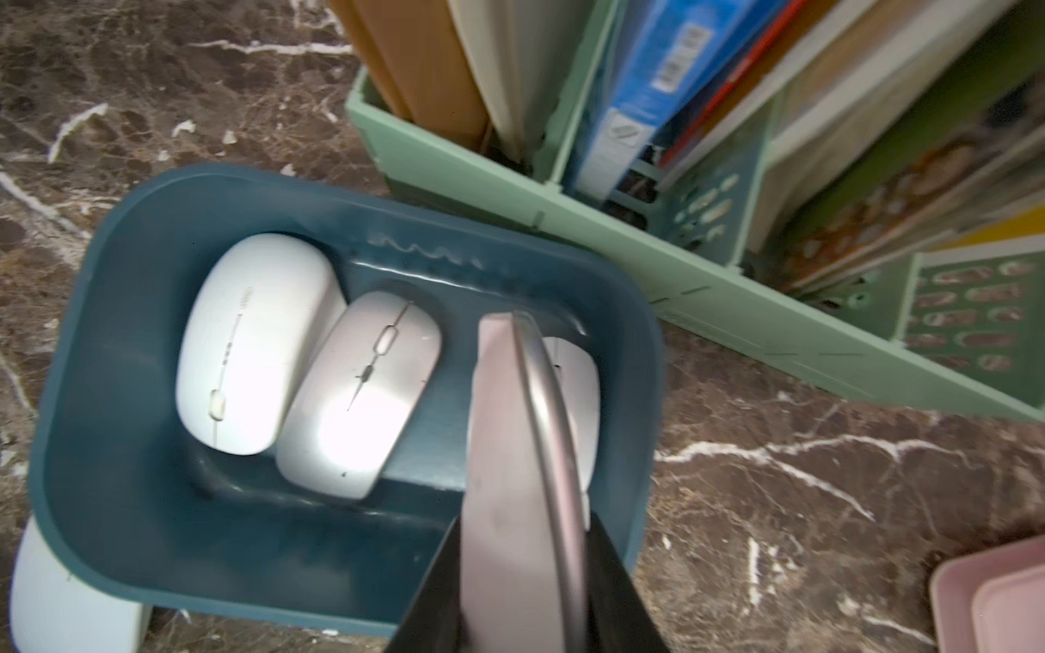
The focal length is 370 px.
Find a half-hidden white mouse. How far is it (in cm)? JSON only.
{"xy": [585, 396], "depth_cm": 20.2}
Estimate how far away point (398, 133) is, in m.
0.139
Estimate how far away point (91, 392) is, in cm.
14.6
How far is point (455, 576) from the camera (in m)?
0.071
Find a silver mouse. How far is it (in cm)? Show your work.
Location: (362, 396)
Opposite edges: (308, 370), (407, 421)
Span in the image = sqrt((407 - 308)**2 + (421 - 370)**2) = 111 px
Physical span ~ 5.7 cm
Distance = focal length * physical span / span in the image = 370 * 5.7 / 111 = 19.0 cm
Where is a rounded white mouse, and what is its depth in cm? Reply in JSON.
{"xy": [249, 344], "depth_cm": 18.1}
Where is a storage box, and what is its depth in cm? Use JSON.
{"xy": [113, 396], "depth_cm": 15.3}
